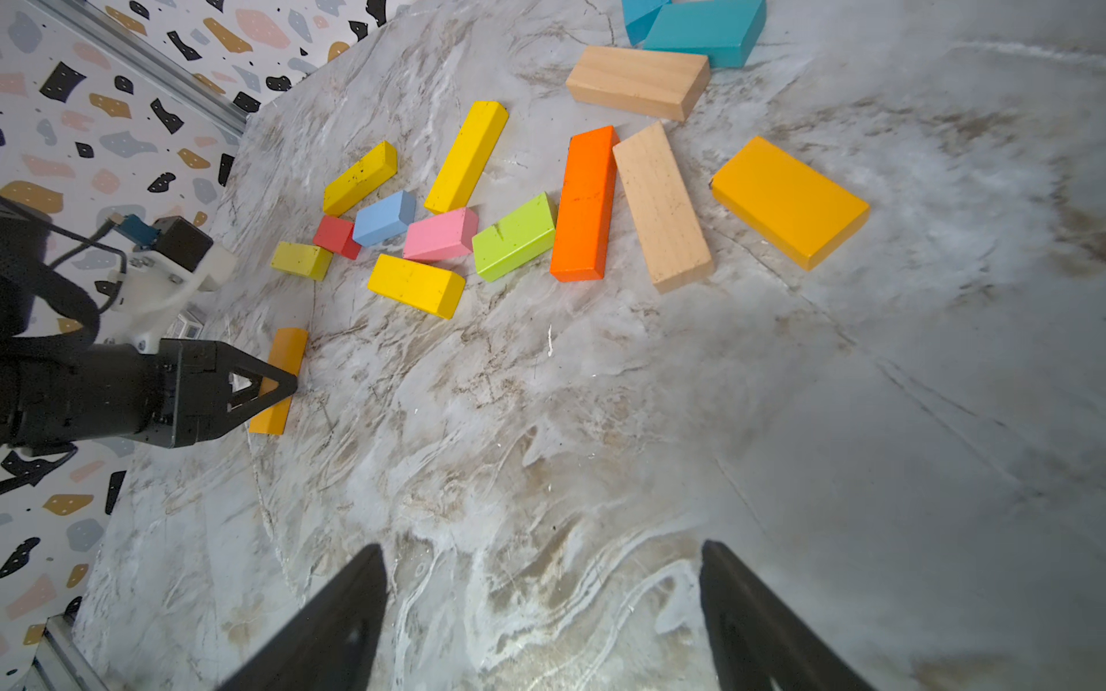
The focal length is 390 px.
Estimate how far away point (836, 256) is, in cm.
16.9
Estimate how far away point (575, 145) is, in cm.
24.2
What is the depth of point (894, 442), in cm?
14.3
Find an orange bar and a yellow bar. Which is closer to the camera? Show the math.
Orange bar: pixel (578, 262), depth ≈ 21.8 cm
Yellow bar: pixel (485, 121), depth ≈ 29.6 cm
Compare the depths: 21.8 < 29.6
Answer: orange bar
